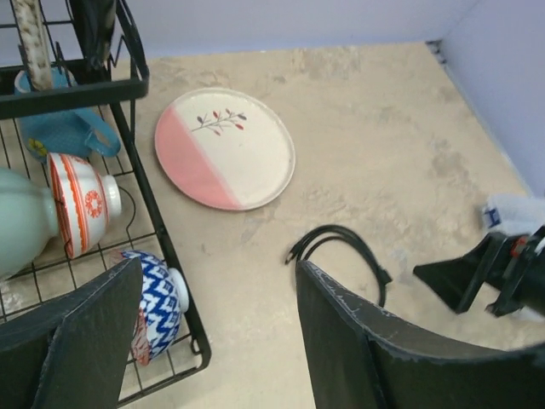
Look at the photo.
[request] From the camera's view, compared with the teal bowl at pixel (17,204), is the blue-and-white patterned dish at pixel (164,294) right or left?
[reply] Right.
[request] After the gripper moves 3 in in its pointing direction, are the fingertips beyond the point level with the teal bowl at pixel (17,204)?
[reply] No.
[request] In the image, is the blue-and-white patterned dish at pixel (164,294) up or down from the teal bowl at pixel (17,204)?
[reply] Down.
